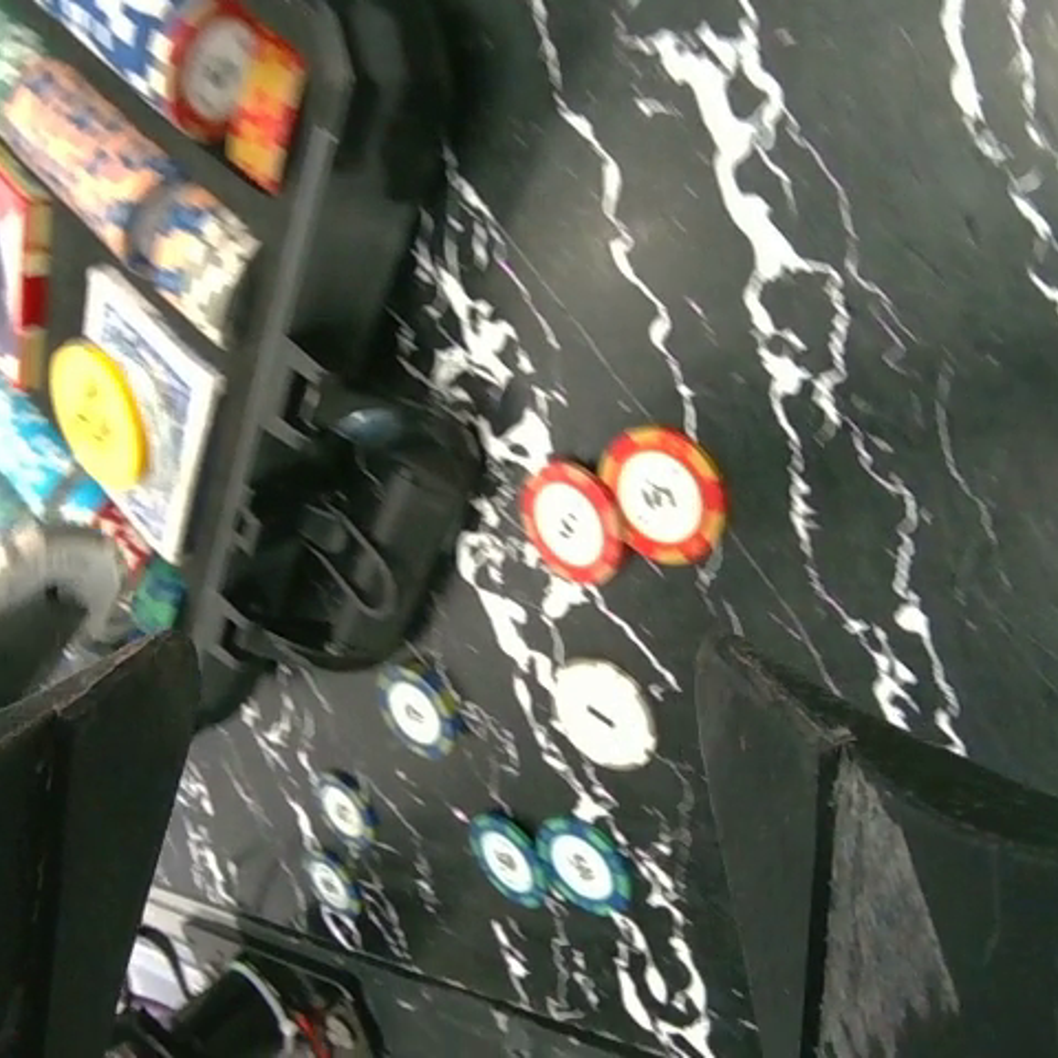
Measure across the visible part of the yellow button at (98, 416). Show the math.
Physical size ~ 5.3 cm
Opposite edges: (71, 342), (125, 491)
Size in the image = sqrt((125 - 71)**2 + (491 - 342)**2) = 158 px
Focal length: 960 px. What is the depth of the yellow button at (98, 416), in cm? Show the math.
Depth = focal length * physical size / size in the image = 960 * 5.3 / 158 = 32.2 cm
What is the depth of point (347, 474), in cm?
35.6
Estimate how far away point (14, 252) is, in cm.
35.0
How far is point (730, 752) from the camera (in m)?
0.127
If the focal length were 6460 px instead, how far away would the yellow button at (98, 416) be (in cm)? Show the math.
Depth = focal length * physical size / size in the image = 6460 * 5.3 / 158 = 216.7 cm
